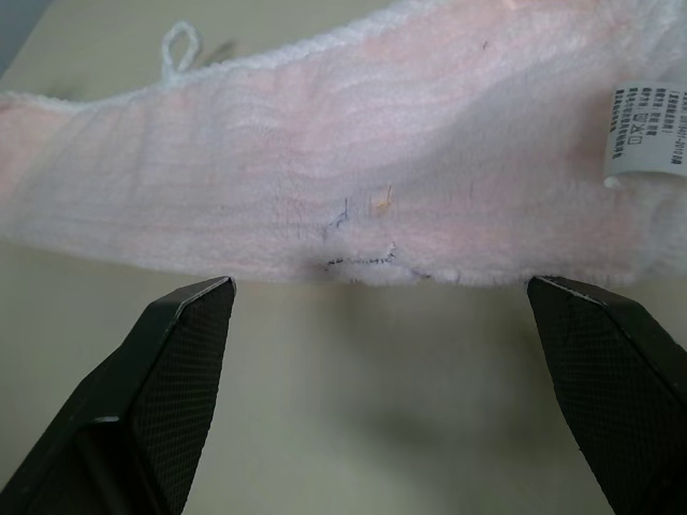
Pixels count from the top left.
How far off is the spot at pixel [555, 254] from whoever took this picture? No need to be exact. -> 10 centimetres.
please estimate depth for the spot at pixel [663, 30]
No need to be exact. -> 10 centimetres.
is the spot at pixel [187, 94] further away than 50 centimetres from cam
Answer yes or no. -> No.
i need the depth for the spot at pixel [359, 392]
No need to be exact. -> 12 centimetres.
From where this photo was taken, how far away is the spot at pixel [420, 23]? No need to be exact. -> 16 centimetres.
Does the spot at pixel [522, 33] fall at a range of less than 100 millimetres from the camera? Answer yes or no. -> No.
